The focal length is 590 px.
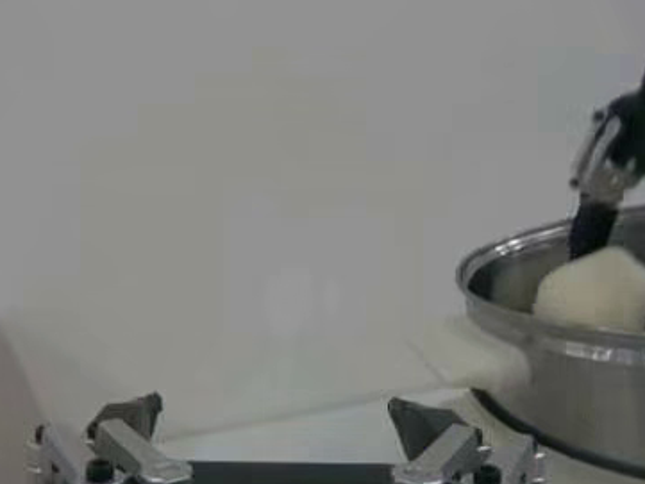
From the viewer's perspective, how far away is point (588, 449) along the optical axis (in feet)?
1.001

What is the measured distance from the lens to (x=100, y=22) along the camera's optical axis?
621 millimetres

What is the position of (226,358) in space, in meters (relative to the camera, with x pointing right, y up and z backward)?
(-0.119, -0.141, -0.702)

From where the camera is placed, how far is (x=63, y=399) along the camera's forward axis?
688 mm

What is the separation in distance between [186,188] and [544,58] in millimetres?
417

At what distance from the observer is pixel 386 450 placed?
0.616 meters

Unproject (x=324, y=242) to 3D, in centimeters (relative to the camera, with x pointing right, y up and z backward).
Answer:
(-0.1, 0.0, -69.0)

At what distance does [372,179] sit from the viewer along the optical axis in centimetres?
68.3

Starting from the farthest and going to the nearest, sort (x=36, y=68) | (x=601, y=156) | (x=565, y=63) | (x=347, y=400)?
(x=347, y=400)
(x=565, y=63)
(x=36, y=68)
(x=601, y=156)

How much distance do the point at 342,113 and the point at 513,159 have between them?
0.201m

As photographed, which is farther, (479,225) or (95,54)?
(479,225)

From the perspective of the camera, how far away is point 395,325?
2.350ft

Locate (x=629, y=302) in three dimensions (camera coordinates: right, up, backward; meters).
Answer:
(0.171, -0.035, -0.350)

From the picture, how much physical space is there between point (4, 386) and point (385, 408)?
46.5cm

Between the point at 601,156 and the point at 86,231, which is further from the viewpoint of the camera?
the point at 86,231

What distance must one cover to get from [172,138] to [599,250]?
1.478ft

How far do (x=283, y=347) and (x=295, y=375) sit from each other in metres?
0.040

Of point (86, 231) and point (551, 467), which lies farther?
point (86, 231)

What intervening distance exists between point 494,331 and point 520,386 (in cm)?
3.4

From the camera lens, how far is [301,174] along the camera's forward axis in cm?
67.4

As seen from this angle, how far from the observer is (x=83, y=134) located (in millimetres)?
640

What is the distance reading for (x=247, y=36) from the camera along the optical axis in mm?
640

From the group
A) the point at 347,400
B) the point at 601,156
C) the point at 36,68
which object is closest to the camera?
the point at 601,156
